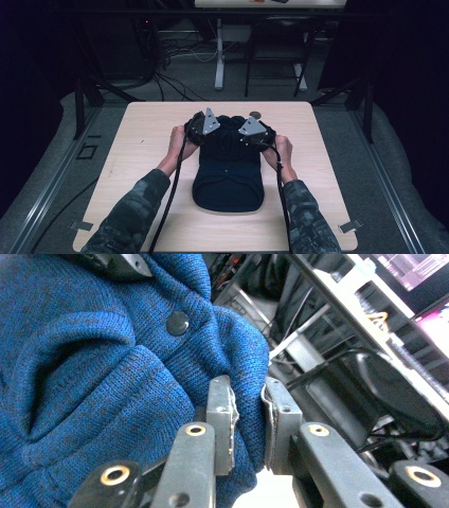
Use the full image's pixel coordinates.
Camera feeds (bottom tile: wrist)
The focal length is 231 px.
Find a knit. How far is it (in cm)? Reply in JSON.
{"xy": [79, 360], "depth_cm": 11.0}
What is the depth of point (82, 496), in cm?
4.7
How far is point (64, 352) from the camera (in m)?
0.110
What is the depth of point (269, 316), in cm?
224.9
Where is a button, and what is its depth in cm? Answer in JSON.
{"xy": [176, 321], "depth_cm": 11.2}
